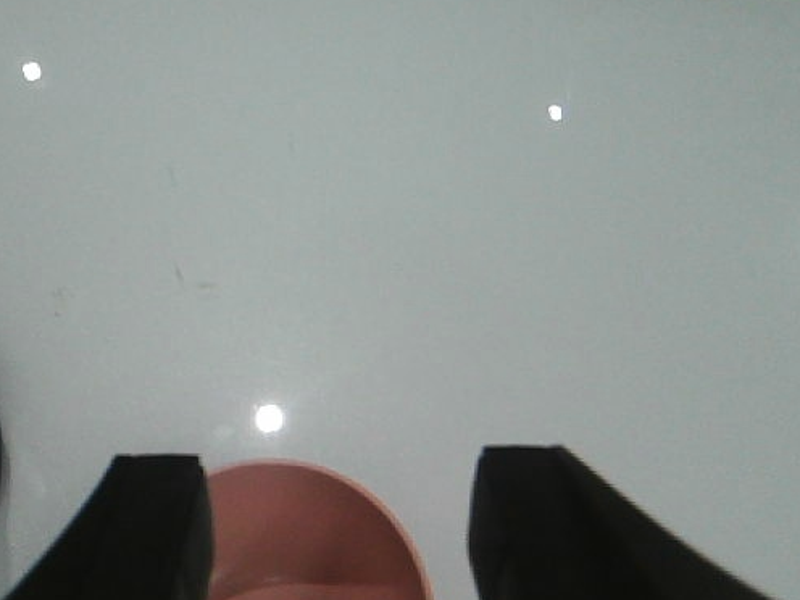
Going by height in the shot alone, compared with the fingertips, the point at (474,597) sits lower.
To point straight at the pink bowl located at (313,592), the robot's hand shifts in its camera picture down.
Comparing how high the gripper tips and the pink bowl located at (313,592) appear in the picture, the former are higher.
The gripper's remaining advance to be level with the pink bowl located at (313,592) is 7.5 inches.
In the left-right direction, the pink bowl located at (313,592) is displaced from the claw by 0.3 inches left.
